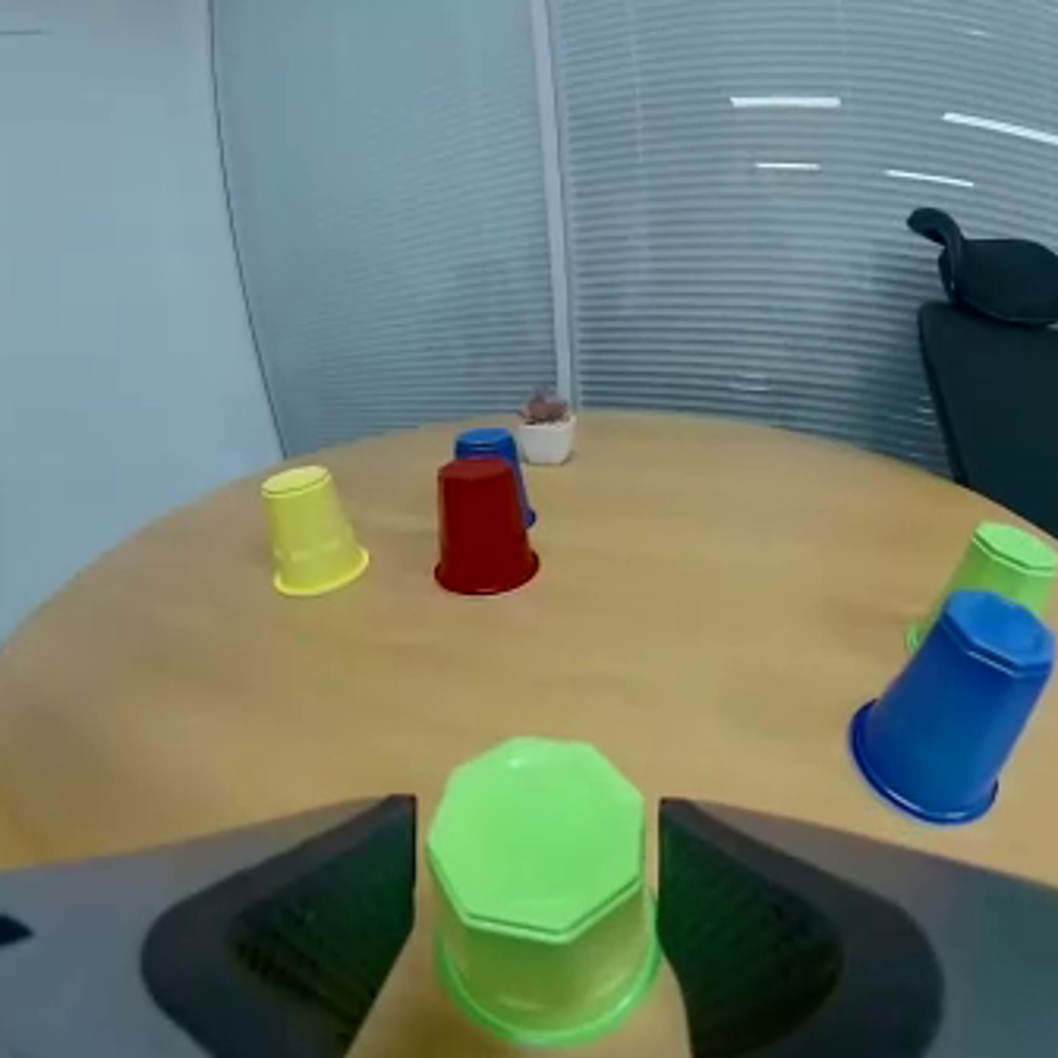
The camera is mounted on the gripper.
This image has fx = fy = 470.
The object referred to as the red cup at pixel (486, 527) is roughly 0.09 m long.
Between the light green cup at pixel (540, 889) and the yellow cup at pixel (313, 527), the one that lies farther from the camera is the yellow cup.
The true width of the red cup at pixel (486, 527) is 0.05 m.
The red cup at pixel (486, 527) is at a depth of 0.30 m.
